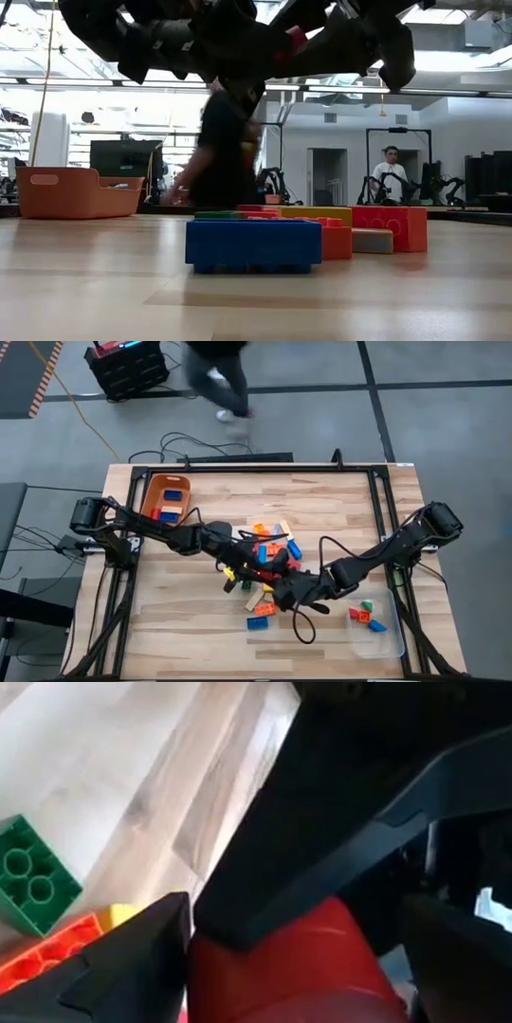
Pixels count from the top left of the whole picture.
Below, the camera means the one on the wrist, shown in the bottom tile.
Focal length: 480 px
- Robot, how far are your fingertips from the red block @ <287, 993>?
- 1.4 inches.
